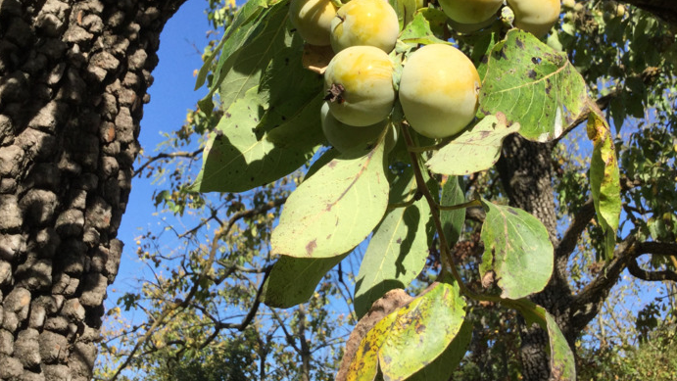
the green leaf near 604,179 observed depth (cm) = 45.7
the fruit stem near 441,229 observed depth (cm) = 47.4
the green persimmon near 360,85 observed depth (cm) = 41.6
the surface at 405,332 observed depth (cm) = 42.3
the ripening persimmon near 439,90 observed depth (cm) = 41.0
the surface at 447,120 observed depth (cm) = 42.1
